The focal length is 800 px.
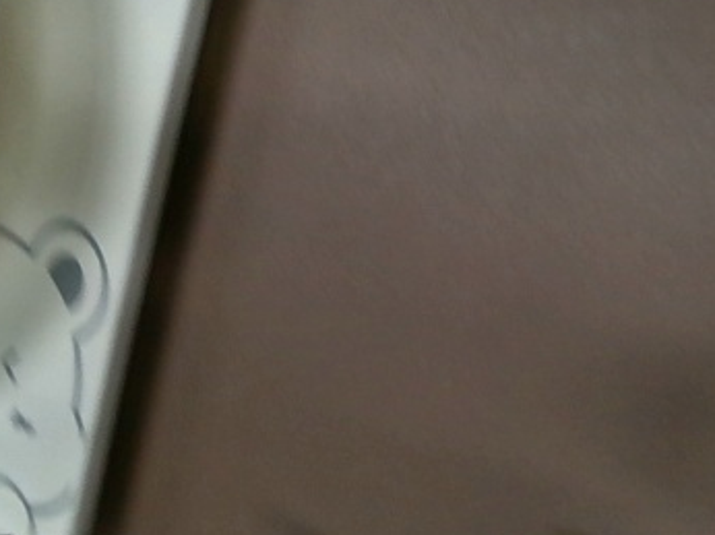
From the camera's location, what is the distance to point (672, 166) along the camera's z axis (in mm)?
154

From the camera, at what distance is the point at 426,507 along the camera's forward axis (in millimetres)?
179

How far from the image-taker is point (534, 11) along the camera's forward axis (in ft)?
0.544

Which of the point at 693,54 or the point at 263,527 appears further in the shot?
the point at 263,527

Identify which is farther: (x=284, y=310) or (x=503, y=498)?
(x=284, y=310)

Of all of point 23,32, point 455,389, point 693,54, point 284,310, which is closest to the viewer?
point 693,54

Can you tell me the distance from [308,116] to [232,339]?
0.060 m

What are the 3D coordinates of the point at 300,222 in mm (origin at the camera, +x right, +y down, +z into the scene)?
(-14, -11, 194)

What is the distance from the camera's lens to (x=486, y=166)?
0.171 metres

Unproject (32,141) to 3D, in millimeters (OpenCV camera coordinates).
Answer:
(-100, -39, 239)

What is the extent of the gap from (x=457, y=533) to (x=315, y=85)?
4.25 inches

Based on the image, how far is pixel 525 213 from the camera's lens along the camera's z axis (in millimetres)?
167

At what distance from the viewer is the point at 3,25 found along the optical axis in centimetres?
24.6

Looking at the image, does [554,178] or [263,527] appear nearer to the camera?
[554,178]

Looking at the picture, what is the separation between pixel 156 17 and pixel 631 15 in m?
0.123

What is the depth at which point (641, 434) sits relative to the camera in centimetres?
15.7

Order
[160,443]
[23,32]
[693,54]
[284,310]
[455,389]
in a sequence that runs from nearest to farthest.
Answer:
[693,54] < [455,389] < [284,310] < [160,443] < [23,32]

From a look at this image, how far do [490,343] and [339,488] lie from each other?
2.06 inches

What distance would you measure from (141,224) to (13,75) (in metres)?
0.077

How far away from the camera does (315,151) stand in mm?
192

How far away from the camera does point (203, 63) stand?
0.684 feet

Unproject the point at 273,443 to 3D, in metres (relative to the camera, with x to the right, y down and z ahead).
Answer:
(-0.021, 0.044, 0.199)

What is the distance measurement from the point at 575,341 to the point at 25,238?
167 millimetres
